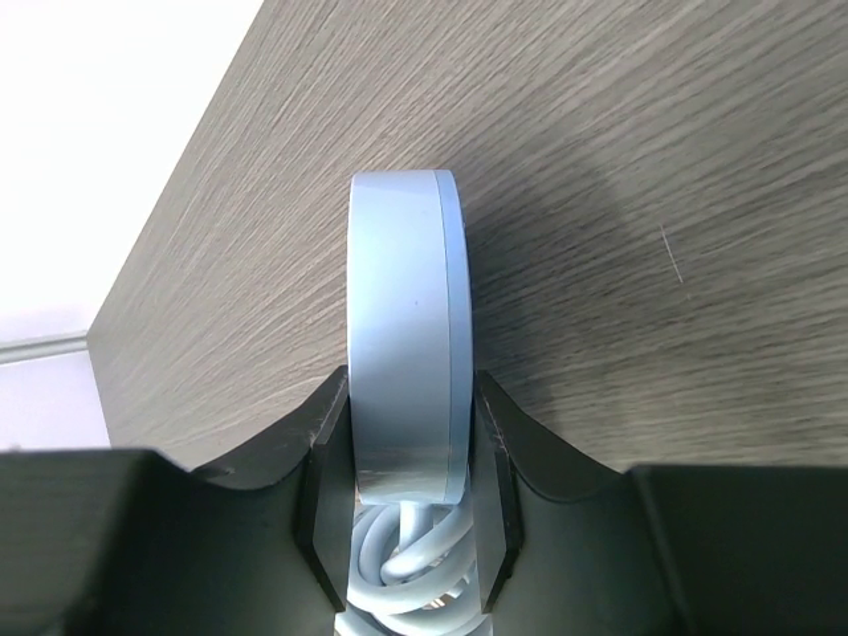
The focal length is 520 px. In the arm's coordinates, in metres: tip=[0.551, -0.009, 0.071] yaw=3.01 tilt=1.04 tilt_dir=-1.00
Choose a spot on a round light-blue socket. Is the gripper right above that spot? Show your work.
Round light-blue socket: at (404, 331)
Spot straight below the gripper: (526, 353)
Offset right in the image ≈ 0.025 m (measured parallel to the ground, though from here the point appears left of the landing spot)
Offset up in the image ≈ 0.020 m
Image right, in the arm's axes = (cos(yaw), sin(yaw)) = (cos(3.01), sin(3.01)) = (-0.991, 0.131)
Image up, in the arm's axes = (-sin(yaw), cos(yaw)) = (-0.131, -0.991)
Move = offset right * image right + offset up * image up = 0.025 * (-0.991, 0.131) + 0.020 * (-0.131, -0.991) = (-0.027, -0.017) m
Target = tip + move = (0.551, -0.009) + (-0.027, -0.017) = (0.524, -0.026) m
Length of the move = sqrt((-0.027)^2 + (-0.017)^2) = 0.032 m
Lined up (within 0.02 m)? 0.032 >= 0.02, so no
